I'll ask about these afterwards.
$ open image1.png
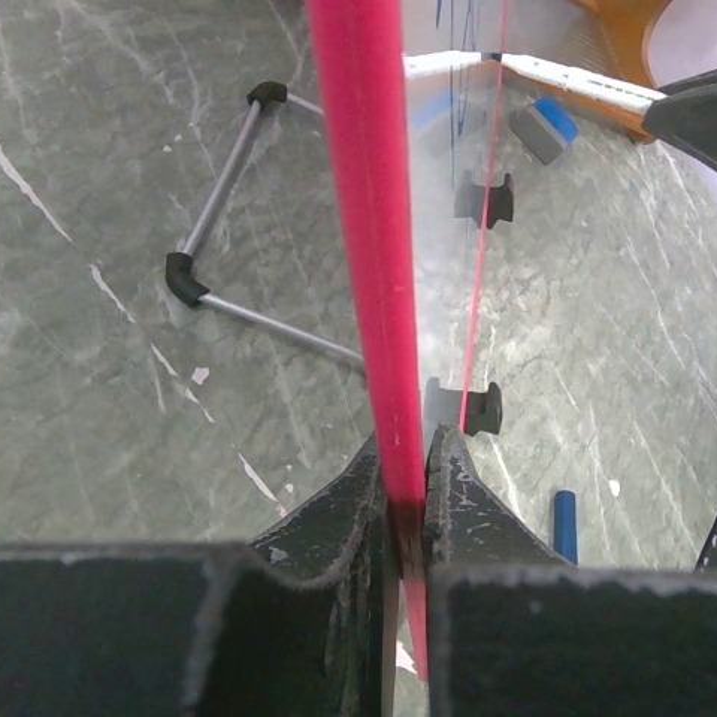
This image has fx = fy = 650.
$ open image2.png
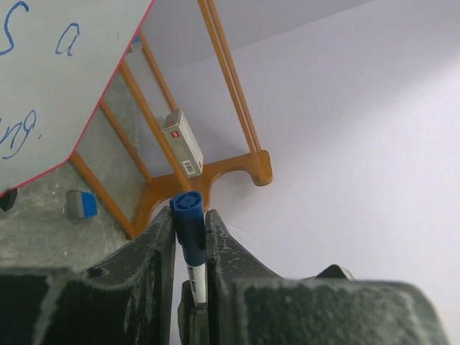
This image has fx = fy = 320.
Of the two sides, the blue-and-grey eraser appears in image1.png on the right.
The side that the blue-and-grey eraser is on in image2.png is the left.
